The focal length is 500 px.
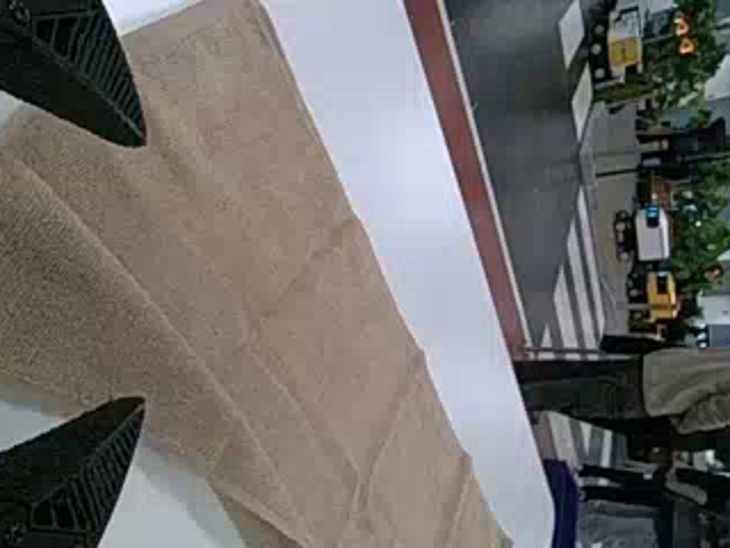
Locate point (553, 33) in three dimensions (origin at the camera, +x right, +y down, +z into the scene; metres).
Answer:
(2.046, -2.631, 5.438)

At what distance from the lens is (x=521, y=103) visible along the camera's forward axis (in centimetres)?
414.3

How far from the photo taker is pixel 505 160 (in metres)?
3.652

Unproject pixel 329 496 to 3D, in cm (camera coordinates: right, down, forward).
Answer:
(-3.0, 18.3, 40.5)

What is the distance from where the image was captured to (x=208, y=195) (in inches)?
12.47

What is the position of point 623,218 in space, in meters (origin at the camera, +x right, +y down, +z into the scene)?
(4.067, -0.884, 7.933)

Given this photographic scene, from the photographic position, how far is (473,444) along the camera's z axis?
0.674m

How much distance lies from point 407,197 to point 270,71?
8.83 inches

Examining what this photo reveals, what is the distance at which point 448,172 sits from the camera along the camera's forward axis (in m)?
0.644

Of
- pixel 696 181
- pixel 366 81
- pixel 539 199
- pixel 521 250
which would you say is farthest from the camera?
pixel 696 181

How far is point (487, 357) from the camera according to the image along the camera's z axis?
2.410ft

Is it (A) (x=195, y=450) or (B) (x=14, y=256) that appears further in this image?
(A) (x=195, y=450)

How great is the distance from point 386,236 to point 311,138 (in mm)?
140

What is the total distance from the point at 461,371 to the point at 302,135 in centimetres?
38.9

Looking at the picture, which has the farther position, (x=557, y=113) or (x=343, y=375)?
(x=557, y=113)

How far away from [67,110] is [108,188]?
0.103 metres

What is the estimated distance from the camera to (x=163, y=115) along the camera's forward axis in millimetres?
290

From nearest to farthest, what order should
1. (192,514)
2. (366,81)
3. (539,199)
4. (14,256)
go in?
(14,256)
(192,514)
(366,81)
(539,199)

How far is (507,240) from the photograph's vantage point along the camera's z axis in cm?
360.4

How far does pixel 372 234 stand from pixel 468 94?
9.531 feet

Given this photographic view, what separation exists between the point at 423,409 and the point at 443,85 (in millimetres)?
2546

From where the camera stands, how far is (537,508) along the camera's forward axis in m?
0.897

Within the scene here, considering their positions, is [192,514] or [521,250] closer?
[192,514]
